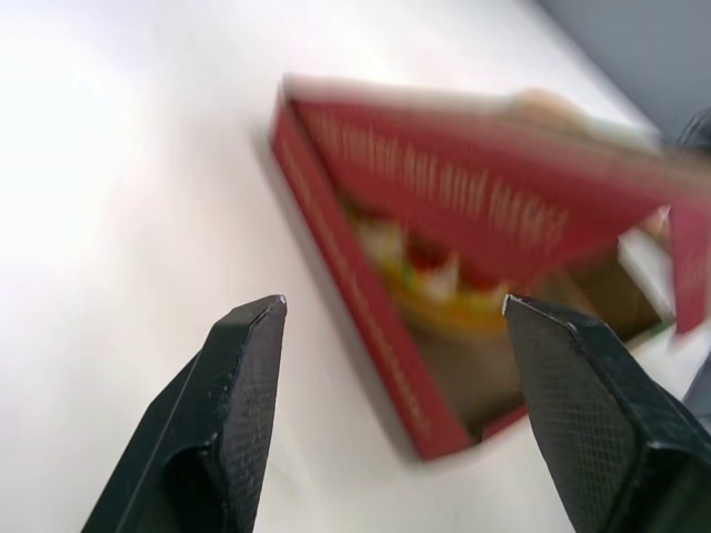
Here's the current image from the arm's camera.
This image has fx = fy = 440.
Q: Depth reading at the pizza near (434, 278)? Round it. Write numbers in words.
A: nine inches
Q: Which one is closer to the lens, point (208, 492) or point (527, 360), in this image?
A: point (208, 492)
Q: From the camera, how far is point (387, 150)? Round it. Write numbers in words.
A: eight inches
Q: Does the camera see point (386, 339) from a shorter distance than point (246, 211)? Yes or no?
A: yes
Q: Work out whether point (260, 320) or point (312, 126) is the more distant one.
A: point (312, 126)
